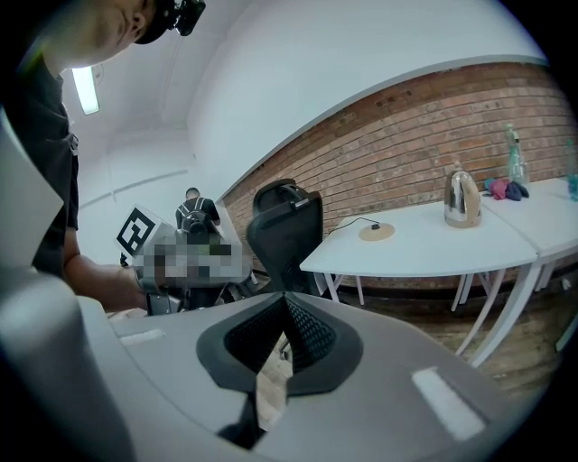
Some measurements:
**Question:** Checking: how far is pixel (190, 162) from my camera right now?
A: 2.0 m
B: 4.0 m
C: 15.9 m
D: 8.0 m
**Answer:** A

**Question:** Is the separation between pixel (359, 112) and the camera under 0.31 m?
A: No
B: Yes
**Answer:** A

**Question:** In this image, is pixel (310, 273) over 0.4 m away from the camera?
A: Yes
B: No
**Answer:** A

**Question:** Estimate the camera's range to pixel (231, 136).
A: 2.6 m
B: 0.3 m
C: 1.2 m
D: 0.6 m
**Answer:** C

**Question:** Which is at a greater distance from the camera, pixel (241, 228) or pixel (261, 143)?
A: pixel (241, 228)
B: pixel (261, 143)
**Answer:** A

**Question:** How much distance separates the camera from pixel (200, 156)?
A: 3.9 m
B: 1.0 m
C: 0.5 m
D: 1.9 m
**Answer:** D

